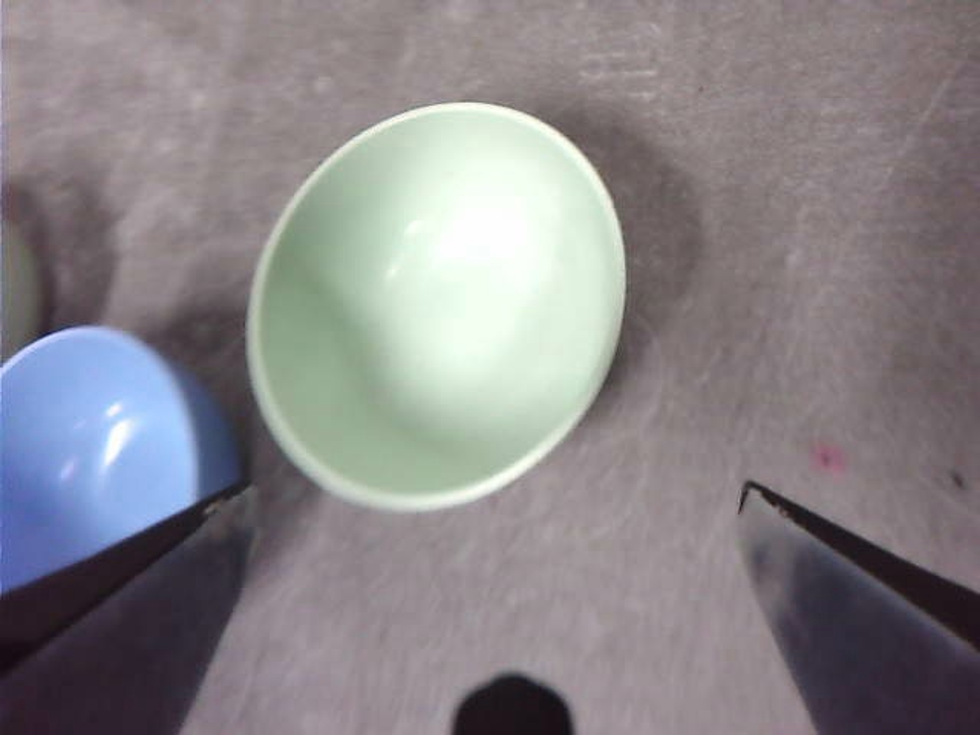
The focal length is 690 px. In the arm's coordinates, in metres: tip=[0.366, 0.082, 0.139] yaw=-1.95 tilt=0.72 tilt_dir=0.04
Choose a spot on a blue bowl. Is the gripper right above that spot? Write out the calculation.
Blue bowl: pixel (101, 444)
Spot straight below the gripper: (614, 529)
Error right in the picture ≈ -0.242 m
Error up in the picture ≈ 0.039 m
Picture right, in the arm's axes = (cos(yaw), sin(yaw)) = (cos(-1.95), sin(-1.95)) = (-0.370, -0.929)
Picture up, in the arm's axes = (-sin(yaw), cos(yaw)) = (0.929, -0.370)
Move = error right × picture right + error up × picture up = -0.242 × (-0.370, -0.929) + 0.039 × (0.929, -0.370) = (0.126, 0.210) m
Goal = tip + move = (0.366, 0.082) + (0.126, 0.210) = (0.492, 0.292) m
Length of the move = √(0.126² + 0.210²) = 0.245 m
Lined up (within 0.02 m)? 0.245 ≥ 0.02, so no
